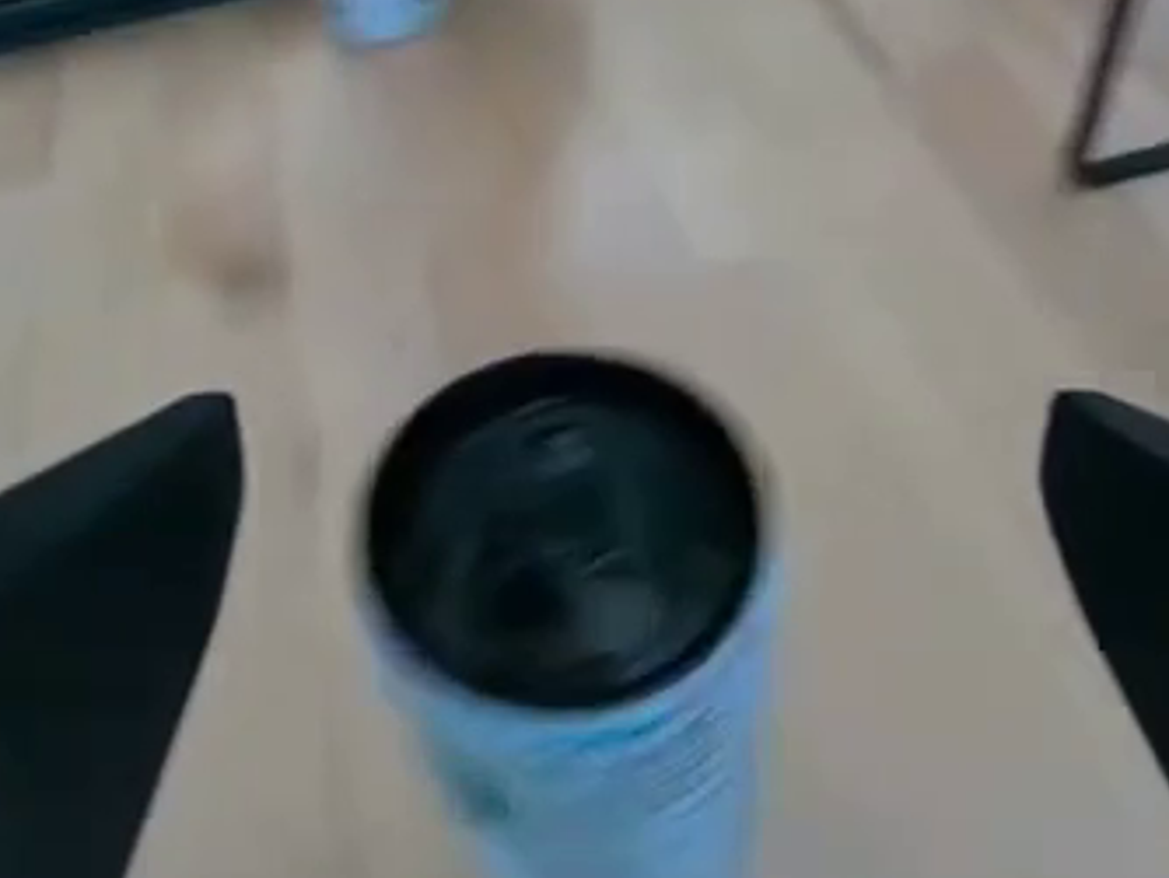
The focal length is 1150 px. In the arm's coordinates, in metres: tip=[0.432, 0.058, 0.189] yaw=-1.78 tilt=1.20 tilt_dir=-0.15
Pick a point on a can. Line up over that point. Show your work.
Can: pixel (565, 543)
Where the gripper would land: (682, 708)
Offset right in the picture ≈ -0.014 m
Offset up in the picture ≈ 0.023 m
Picture right, in the arm's axes = (cos(yaw), sin(yaw)) = (cos(-1.78), sin(-1.78)) = (-0.208, -0.978)
Picture up, in the arm's axes = (-sin(yaw), cos(yaw)) = (0.978, -0.208)
Move = offset right × picture right + offset up × picture up = -0.014 × (-0.208, -0.978) + 0.023 × (0.978, -0.208) = (0.025, 0.009) m
New position = tip + move = (0.432, 0.058) + (0.025, 0.009) = (0.457, 0.067) m
Distance to move = √(0.025² + 0.009²) = 0.027 m
Already lined up (within 0.02 m)? 0.027 ≥ 0.02, so no
